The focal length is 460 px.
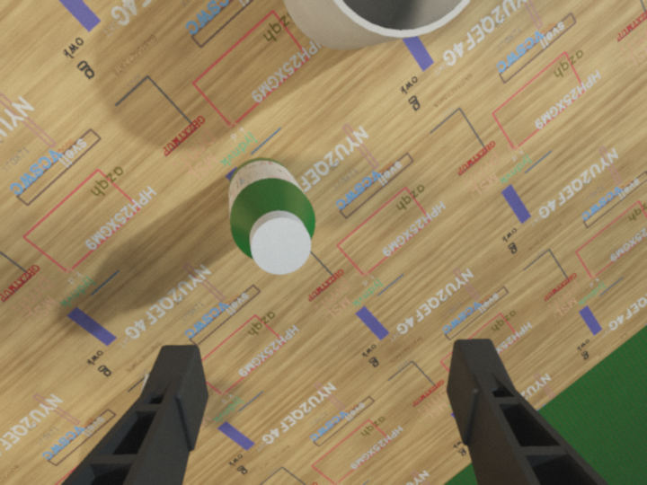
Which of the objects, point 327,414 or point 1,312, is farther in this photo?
point 327,414

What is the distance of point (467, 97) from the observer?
1.151 ft

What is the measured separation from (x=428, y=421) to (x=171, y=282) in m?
0.28

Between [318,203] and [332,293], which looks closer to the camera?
[318,203]

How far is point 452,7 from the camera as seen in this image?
0.22 metres

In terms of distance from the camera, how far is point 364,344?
40.8cm

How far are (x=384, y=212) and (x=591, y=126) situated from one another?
18.9 cm

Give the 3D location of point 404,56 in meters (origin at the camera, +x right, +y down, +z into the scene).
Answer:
(0.059, -0.135, 0.331)

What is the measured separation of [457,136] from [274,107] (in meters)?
0.14

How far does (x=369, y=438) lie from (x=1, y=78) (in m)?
0.41

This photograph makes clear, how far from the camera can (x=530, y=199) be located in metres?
0.39

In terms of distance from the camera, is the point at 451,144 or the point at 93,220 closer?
the point at 93,220

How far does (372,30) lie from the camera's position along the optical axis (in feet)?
0.70

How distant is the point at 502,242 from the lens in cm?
40.1

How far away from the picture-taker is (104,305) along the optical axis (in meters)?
0.35

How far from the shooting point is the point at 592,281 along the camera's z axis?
436mm

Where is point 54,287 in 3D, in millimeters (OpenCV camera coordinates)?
(-197, 33, 336)

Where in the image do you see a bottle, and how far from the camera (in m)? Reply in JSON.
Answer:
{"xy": [270, 216], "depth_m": 0.228}
